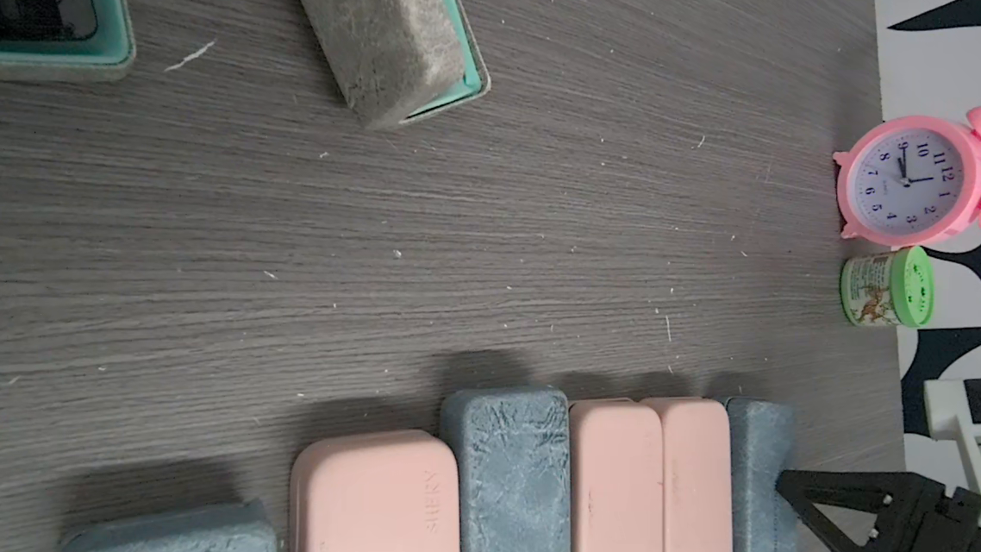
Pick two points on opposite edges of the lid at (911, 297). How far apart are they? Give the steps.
Actual size ≈ 6.6 cm
Edge pixels: (911, 247), (911, 327)
Apparent size = 327 − 247 = 80 px
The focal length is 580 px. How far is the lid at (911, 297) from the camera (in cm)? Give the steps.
Distance from the camera = focal length × actual size ÷ apparent size = 580 × 6.6 ÷ 80 = 47.9 cm
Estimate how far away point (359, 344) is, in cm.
26.5
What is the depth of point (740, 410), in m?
0.387
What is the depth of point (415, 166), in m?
0.288
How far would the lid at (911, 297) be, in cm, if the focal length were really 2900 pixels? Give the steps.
Distance from the camera = focal length × actual size ÷ apparent size = 2900 × 6.6 ÷ 80 = 239.2 cm
